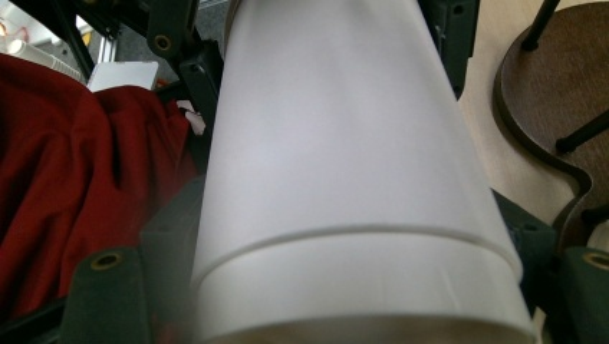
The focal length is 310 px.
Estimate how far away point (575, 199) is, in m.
0.155
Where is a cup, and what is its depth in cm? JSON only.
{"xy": [345, 178], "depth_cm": 5.9}
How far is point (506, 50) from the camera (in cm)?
19.4
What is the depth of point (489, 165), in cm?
17.5
